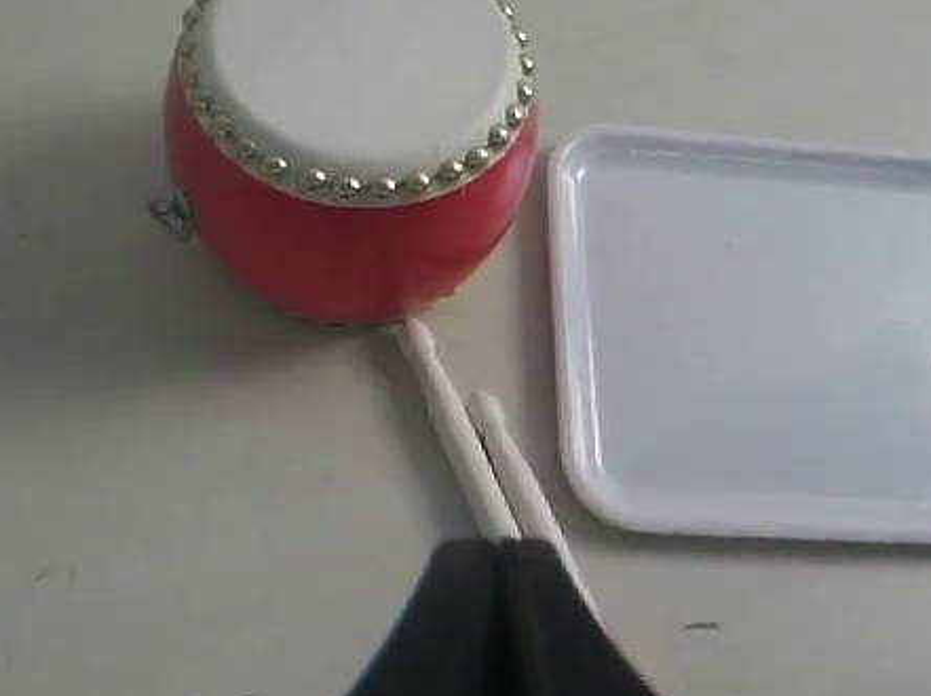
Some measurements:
In the image seen by the wrist camera, must the arm shift upward or downward to aim at the drum?
In the wrist camera image, pointing straight at the drum requires the gripper to move up.
The drum — depth, in centimeters?
The depth of the drum is 34.0 centimetres.
How far does the hand need to go straight ahead to be even with the whitish drumstick near column 442, row 401, in centimeters?
The gripper's remaining advance to be level with the whitish drumstick near column 442, row 401 is 27.5 centimetres.
How much distance separates the camera from the tray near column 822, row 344, in centimeters?
The distance from the camera to the tray comes out to 45.5 centimetres.
